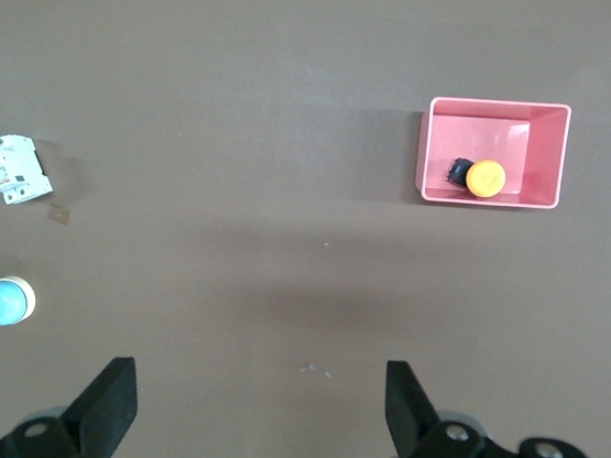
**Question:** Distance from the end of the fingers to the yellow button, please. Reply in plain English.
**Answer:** The separation between the fingertips and the yellow button measures 14.2 inches.

